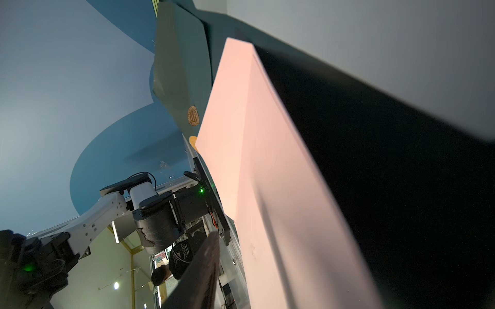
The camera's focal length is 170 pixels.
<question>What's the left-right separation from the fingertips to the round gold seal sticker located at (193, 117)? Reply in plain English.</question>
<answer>Best guess: 8.3 centimeters left.</answer>
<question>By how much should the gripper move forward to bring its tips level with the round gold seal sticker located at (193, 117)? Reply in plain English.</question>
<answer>18.5 centimeters.</answer>
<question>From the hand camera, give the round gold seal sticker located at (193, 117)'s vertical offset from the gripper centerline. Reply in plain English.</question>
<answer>Move 0.6 centimeters up.</answer>
